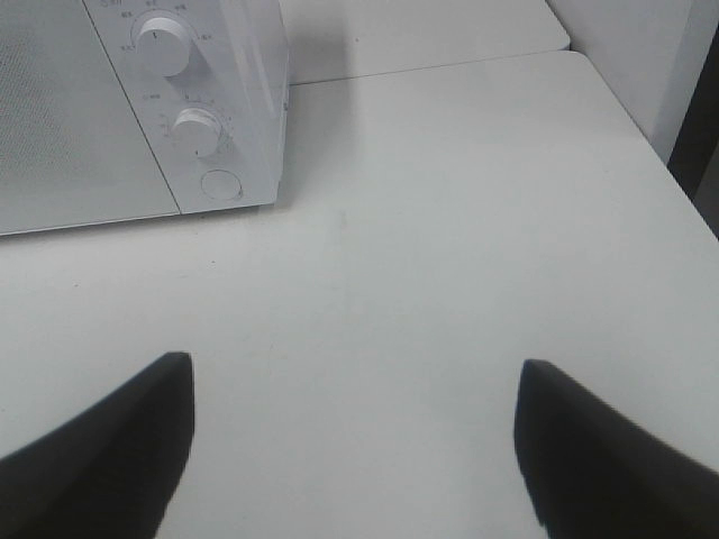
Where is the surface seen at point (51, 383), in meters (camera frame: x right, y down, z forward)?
(-0.235, 0.102, 0.431)

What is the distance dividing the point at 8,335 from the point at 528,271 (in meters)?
0.430

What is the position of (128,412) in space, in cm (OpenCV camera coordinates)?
(-3.6, 2.5, 8.8)

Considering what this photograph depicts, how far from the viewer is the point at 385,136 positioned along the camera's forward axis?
600mm

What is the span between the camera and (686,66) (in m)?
0.489

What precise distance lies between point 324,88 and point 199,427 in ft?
1.429

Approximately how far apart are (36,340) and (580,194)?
0.477 meters

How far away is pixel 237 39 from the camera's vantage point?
1.402 feet

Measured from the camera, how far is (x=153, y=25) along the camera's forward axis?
0.390m

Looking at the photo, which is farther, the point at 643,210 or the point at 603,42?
the point at 603,42

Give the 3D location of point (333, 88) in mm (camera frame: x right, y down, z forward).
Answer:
(-34, -194, 678)

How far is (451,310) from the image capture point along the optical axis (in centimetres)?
43.2

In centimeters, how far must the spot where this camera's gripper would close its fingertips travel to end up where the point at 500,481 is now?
25.9

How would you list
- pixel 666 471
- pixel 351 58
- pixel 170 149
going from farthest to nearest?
pixel 351 58 → pixel 170 149 → pixel 666 471

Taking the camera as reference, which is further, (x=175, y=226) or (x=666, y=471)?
(x=175, y=226)

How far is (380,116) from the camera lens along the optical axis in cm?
62.8

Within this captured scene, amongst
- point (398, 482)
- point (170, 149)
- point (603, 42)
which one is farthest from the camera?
point (603, 42)

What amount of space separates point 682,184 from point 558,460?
0.556 m

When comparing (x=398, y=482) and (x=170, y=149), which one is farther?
(x=170, y=149)

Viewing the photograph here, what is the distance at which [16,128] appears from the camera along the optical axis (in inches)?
17.77

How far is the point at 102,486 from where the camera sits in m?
0.076

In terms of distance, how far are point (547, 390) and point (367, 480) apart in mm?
273

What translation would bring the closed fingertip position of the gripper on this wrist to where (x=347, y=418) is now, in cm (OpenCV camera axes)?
(-0.9, 8.3, 26.1)

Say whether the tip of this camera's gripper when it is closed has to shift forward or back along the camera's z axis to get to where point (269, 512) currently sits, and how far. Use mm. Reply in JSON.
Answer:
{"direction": "forward", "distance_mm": 225}

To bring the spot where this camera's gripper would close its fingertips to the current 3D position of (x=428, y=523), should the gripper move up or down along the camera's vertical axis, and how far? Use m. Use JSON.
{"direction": "down", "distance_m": 0.128}

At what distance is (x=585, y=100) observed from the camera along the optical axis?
60.0 cm

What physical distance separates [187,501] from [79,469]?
1.056ft
